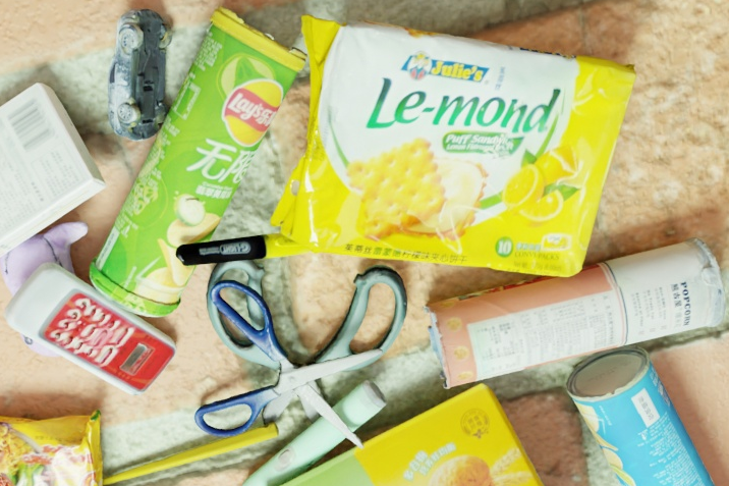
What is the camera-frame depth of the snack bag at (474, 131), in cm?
66.4
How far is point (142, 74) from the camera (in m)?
0.644
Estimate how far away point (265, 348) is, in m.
0.730
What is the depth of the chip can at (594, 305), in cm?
72.2
